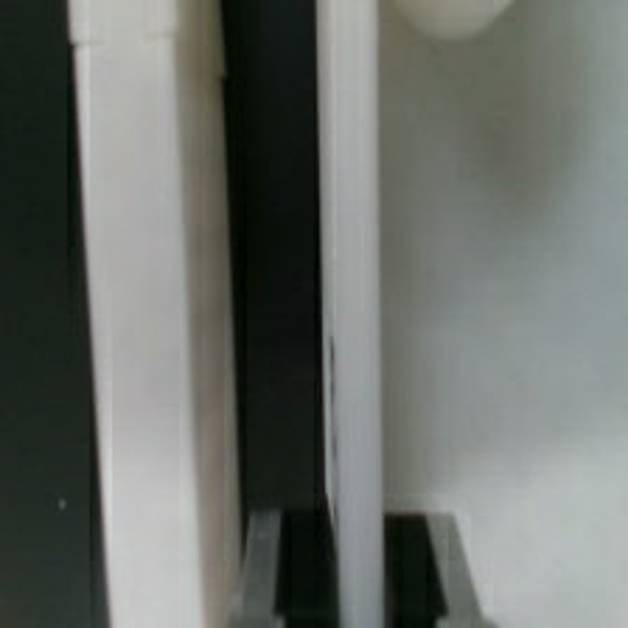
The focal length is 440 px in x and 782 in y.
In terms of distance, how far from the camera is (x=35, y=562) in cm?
12.8

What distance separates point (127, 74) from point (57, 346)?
0.06 m

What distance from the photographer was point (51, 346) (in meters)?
0.12

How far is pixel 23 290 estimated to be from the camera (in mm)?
122

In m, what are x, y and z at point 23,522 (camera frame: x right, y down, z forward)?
(-0.085, 0.035, 0.127)

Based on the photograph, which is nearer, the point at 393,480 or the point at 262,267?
the point at 393,480

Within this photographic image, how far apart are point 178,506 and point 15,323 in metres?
0.07

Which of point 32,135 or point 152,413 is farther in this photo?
point 32,135

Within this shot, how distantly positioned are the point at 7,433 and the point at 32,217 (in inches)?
1.41

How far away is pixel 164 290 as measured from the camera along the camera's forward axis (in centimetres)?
8.9

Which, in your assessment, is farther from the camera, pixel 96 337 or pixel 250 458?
pixel 250 458

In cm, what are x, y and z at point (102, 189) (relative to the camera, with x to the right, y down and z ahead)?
(-4.3, -1.4, 8.9)

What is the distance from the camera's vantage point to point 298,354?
11.7 centimetres

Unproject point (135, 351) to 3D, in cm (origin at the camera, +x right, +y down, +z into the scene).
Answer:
(-3.7, 0.5, 9.1)

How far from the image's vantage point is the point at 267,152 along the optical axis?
4.54 inches

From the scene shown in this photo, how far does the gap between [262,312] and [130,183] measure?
1.56 inches

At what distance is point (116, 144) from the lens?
8.8 cm

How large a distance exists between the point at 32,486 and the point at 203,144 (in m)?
0.08

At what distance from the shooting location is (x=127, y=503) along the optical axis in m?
0.09

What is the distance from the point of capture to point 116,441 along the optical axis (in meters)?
0.09
